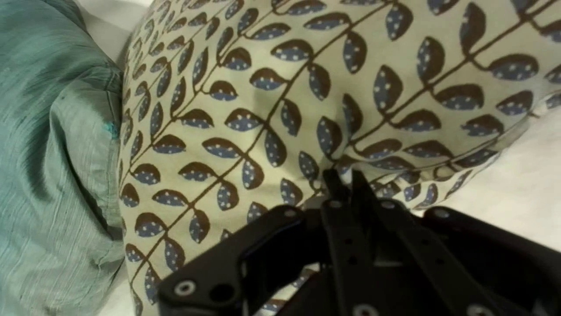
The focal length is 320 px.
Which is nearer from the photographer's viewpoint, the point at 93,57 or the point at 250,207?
the point at 250,207

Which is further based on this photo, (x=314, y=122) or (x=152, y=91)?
(x=152, y=91)

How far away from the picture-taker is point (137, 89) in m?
0.225

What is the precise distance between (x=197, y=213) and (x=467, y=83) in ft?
0.476

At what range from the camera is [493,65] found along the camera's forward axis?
0.123 meters

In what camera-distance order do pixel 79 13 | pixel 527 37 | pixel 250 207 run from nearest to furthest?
1. pixel 527 37
2. pixel 250 207
3. pixel 79 13

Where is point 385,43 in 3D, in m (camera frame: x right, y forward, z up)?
(0.043, 0.135, 0.049)

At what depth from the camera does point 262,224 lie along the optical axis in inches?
4.46

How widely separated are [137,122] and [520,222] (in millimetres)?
296

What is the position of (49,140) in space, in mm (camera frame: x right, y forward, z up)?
(-193, 267, 16)

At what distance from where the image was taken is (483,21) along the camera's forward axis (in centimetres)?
12.1

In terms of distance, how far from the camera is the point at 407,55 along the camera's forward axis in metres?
0.132

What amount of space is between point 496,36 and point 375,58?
44 mm

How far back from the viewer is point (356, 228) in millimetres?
104

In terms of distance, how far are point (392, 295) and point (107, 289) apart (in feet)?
1.210

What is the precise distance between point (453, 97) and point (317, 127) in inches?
2.28

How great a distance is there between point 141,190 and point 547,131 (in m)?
0.311

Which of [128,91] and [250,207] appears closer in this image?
[250,207]

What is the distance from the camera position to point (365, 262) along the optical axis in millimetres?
88

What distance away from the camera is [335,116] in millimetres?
148

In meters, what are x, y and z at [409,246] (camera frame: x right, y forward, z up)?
(0.037, 0.095, -0.026)

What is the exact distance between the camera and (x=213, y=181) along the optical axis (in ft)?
0.578

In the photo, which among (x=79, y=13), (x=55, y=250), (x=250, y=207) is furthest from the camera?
(x=79, y=13)
